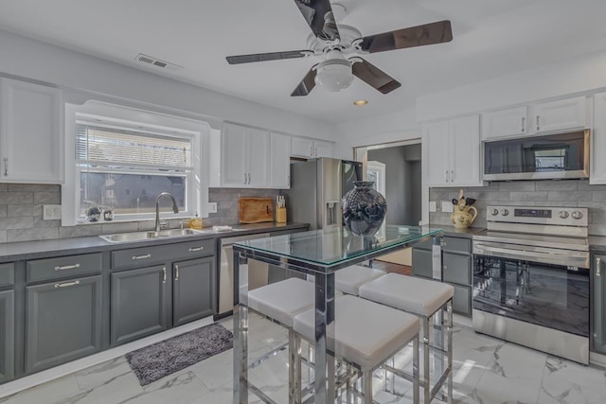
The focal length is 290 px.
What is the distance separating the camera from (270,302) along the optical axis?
5.00ft

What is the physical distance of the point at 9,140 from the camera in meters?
2.13

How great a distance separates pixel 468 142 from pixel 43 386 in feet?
13.7

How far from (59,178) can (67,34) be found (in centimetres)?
108

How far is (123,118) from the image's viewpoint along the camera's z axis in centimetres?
282

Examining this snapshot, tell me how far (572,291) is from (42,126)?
4.35m

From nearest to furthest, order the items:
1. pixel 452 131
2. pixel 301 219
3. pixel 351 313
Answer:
pixel 351 313, pixel 452 131, pixel 301 219

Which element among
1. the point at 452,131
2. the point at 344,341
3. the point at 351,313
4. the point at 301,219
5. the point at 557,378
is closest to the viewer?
the point at 344,341

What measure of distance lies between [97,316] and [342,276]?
6.21 feet

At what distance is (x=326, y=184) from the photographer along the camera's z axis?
3773mm

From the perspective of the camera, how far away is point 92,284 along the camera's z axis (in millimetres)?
2191

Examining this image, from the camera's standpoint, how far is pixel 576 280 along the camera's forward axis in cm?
225

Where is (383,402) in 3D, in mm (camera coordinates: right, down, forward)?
(508, 1275, 1842)

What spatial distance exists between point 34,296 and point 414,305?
96.4 inches

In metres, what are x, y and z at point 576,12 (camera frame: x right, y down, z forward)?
(1.75, -1.21, 1.85)

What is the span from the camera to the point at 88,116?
2670 mm

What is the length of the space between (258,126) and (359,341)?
3.02 meters

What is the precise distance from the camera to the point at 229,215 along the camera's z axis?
370 centimetres

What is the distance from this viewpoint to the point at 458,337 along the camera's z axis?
2.69m

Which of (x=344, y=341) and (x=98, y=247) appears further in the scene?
(x=98, y=247)

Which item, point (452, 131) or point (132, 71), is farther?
point (452, 131)

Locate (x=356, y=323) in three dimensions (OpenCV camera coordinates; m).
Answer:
(0.25, 0.56, 1.34)
